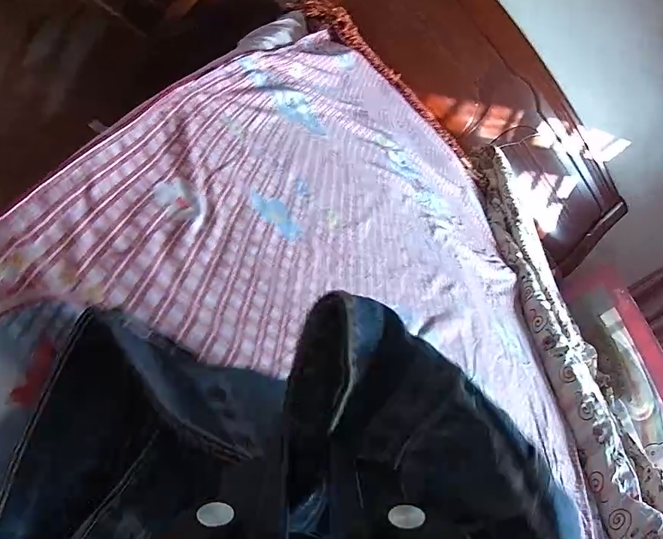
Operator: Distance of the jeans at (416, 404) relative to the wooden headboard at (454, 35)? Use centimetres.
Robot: approximately 187.8 centimetres
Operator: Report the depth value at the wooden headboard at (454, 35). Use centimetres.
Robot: approximately 165.5 centimetres
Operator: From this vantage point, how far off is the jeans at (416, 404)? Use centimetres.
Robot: approximately 12.7 centimetres
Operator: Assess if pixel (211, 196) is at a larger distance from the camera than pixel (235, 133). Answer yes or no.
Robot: no
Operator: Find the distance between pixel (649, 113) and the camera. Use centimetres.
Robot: approximately 184.0 centimetres
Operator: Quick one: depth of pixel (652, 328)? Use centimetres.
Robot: approximately 217.9 centimetres
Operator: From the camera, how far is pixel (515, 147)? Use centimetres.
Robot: approximately 190.6 centimetres
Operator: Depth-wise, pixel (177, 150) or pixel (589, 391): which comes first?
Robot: pixel (177, 150)
